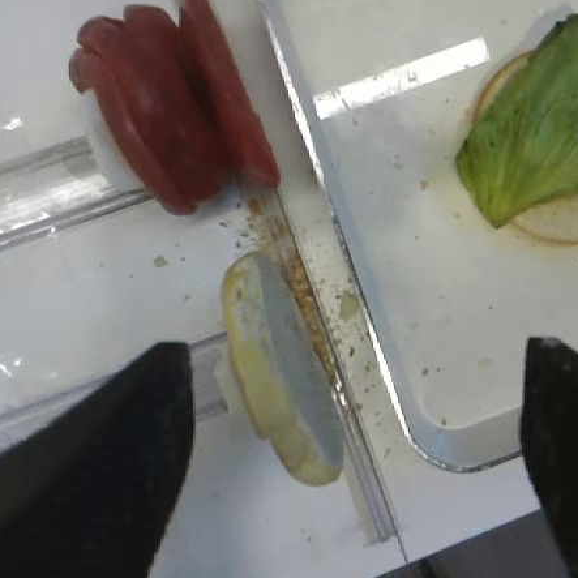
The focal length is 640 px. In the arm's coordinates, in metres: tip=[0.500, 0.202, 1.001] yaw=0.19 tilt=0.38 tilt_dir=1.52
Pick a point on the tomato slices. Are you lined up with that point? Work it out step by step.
Tomato slices: at (171, 103)
Spot straight below the gripper: (318, 294)
Error right in the image ~ -0.055 m
Error up in the image ~ 0.076 m
Image right, in the arm's axes = (cos(yaw), sin(yaw)) = (cos(0.19), sin(0.19)) = (0.982, 0.189)
Image up, in the arm's axes = (-sin(yaw), cos(yaw)) = (-0.189, 0.982)
Move = error right * image right + error up * image up = -0.055 * (0.982, 0.189) + 0.076 * (-0.189, 0.982) = (-0.068, 0.064) m
Goal = tip + move = (0.500, 0.202) + (-0.068, 0.064) = (0.432, 0.266) m
Distance to move = sqrt((-0.068)**2 + 0.064**2) = 0.093 m
Lined up (within 0.02 m)? 0.093 >= 0.02, so no
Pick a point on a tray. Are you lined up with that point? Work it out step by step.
Tray: at (483, 386)
Spot straight below the gripper: (318, 294)
Error right in the image ~ 0.079 m
Error up in the image ~ -0.047 m
Image right, in the arm's axes = (cos(yaw), sin(yaw)) = (cos(0.19), sin(0.19)) = (0.982, 0.189)
Image up, in the arm's axes = (-sin(yaw), cos(yaw)) = (-0.189, 0.982)
Move = error right * image right + error up * image up = 0.079 * (0.982, 0.189) + (-0.047) * (-0.189, 0.982) = (0.086, -0.031) m
Goal = tip + move = (0.500, 0.202) + (0.086, -0.031) = (0.586, 0.171) m
Distance to move = sqrt(0.086**2 + (-0.031)**2) = 0.091 m
Lined up (within 0.02 m)? 0.091 >= 0.02, so no
